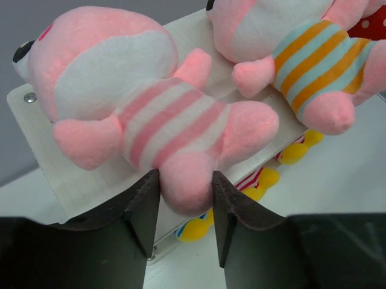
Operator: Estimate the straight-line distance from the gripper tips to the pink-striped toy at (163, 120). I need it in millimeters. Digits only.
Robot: 36
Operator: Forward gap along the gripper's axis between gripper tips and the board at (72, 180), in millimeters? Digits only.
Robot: 19
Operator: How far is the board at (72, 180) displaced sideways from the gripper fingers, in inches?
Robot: 3.7 left
